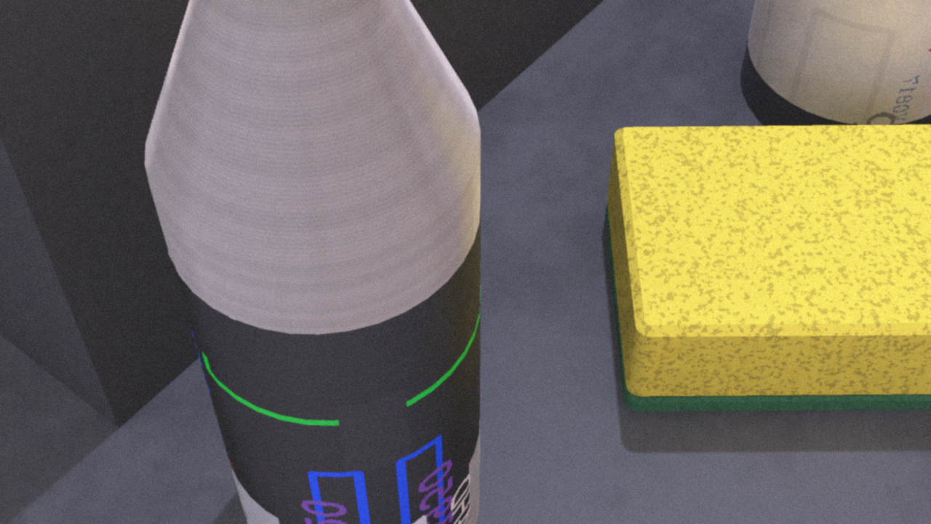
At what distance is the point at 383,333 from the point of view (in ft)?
0.70

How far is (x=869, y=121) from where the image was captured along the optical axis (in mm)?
366

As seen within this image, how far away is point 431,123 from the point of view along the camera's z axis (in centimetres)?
19.6

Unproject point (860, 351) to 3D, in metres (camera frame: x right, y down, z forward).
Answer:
(0.094, 0.021, 0.302)

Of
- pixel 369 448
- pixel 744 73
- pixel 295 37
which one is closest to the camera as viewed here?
pixel 295 37

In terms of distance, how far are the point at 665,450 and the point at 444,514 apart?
0.227 ft

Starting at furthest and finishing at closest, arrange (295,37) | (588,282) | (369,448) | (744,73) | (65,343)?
(744,73) > (588,282) > (65,343) > (369,448) > (295,37)

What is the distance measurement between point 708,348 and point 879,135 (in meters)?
0.08

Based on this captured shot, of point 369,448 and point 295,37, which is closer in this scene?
point 295,37

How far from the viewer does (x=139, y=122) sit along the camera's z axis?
0.889ft

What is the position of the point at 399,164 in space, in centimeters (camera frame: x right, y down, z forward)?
(-1.0, -1.5, 19.3)

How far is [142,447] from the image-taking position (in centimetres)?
31.8

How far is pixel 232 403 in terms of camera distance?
0.24 m

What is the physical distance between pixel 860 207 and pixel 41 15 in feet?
0.66

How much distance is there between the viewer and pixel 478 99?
390 millimetres

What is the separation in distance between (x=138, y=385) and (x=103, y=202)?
0.06 meters

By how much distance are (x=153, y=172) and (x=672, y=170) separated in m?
0.16

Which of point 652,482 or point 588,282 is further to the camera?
point 588,282

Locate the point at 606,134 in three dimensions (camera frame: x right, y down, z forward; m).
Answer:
(0.043, -0.039, 0.387)

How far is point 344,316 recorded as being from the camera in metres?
0.20

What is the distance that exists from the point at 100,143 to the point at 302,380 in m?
0.08

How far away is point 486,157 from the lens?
38.1 cm

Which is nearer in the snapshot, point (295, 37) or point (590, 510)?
point (295, 37)
